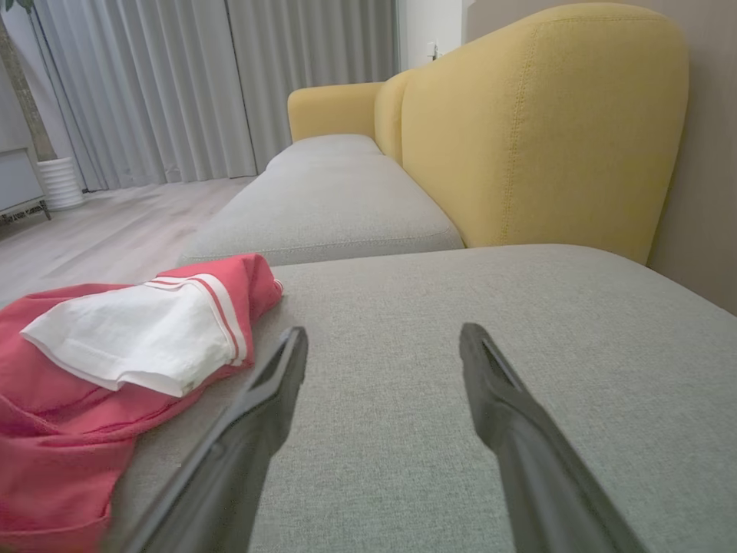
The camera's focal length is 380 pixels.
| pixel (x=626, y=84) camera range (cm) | 55.8 |
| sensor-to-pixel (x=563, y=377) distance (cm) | 26.1 |
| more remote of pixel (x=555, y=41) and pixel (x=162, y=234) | pixel (x=162, y=234) |
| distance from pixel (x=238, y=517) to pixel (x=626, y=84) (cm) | 71.6 |
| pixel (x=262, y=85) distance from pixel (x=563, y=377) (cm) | 390.5 |
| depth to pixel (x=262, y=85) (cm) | 355.5 |
